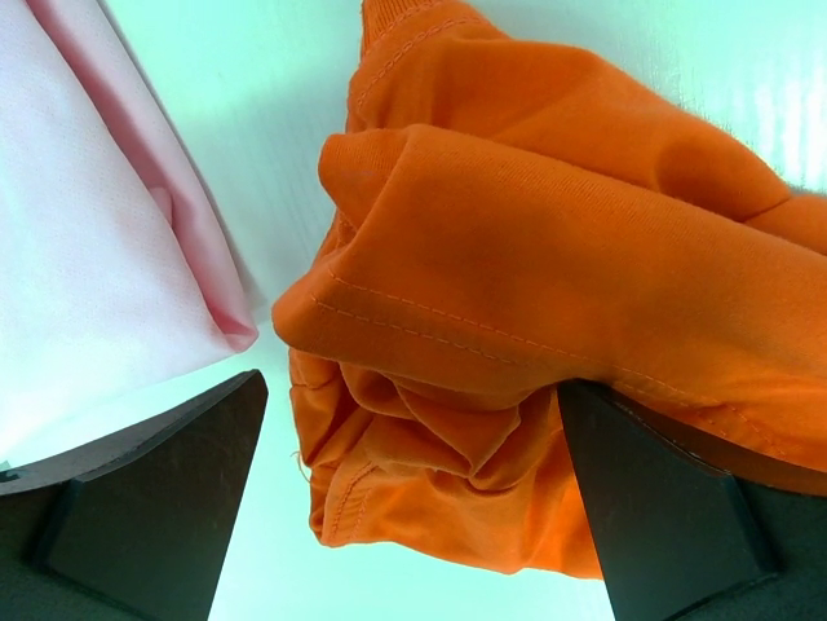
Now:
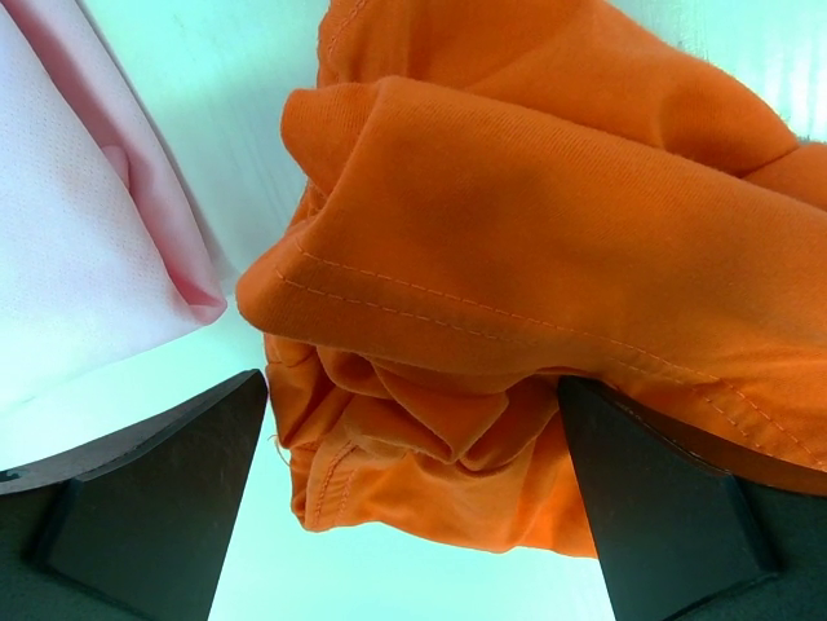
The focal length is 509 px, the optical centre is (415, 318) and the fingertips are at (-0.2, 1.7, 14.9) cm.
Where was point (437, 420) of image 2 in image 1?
[455, 437]
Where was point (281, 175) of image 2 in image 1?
[310, 214]
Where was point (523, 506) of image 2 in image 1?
[532, 527]
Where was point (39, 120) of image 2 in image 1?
[97, 168]
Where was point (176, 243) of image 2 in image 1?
[213, 277]
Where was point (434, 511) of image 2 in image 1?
[446, 530]
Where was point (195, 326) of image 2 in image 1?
[229, 353]
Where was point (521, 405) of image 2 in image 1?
[530, 426]
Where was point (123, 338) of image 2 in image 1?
[162, 362]
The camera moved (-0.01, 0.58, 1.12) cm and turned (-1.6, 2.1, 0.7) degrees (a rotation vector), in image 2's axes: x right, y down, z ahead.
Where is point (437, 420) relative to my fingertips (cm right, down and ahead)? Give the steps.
In image 1: (455, 437)
Lens distortion: small
Corrected for the turn = (455, 437) rotated by (1.6, -2.1, -0.7) degrees = (437, 421)
Parallax in y = 421 - 420 = 1 px, too small to triangulate
Depth by eye ≈ 12.1 cm
Right of the camera = (x - centre x) · depth / focal length = (437 - 415) · 12.1 / 509 = 0.5 cm
Down from the camera = (y - centre y) · depth / focal length = (420 - 318) · 12.1 / 509 = 2.4 cm
Offset = (right, down, depth) - fingertips = (0.5, 2.4, 12.1) - (-0.2, 1.7, 14.9) = (0.7, 0.7, -2.8) cm
Between the fingers? maybe
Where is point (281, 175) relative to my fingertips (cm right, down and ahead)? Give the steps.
In image 1: (310, 214)
Lens distortion: small
Corrected for the turn = (310, 214) rotated by (1.6, -2.1, -0.7) degrees = (288, 200)
Parallax in y = 200 - 175 = 25 px
Pixels from centre = 200 - 318 = -118 px
Depth = (focal length · move down - pixels from centre · move ahead) / parallax = (509 · 0.58 - (-118) · 1.12) / 25 = (295.22 - (-132.16)) / 25 = 427.38 / 25 = 17.1 cm
Right of the camera = (x - centre x) · depth / focal length = (281 - 415) · 17.1 / 509 = -4.5 cm
Down from the camera = (y - centre y) · depth / focal length = (175 - 318) · 17.1 / 509 = -4.8 cm
Offset = (right, down, depth) - fingertips = (-4.5, -4.8, 17.1) - (-0.2, 1.7, 14.9) = (-4.3, -6.5, 2.2) cm
Between the fingers? no
